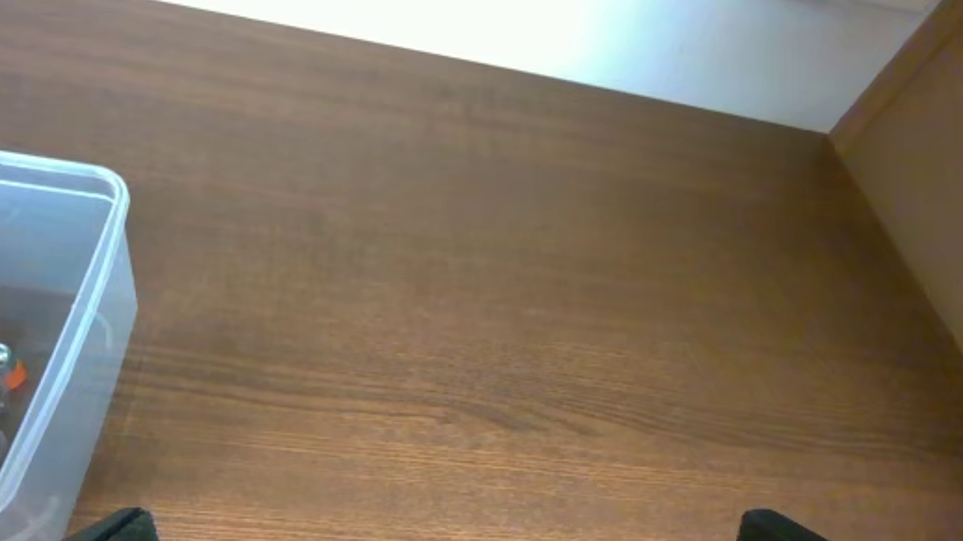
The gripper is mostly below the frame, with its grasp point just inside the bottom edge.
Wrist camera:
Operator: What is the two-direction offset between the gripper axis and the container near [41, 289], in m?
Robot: left 0.245, down 0.064
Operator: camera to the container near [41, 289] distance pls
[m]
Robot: 0.364
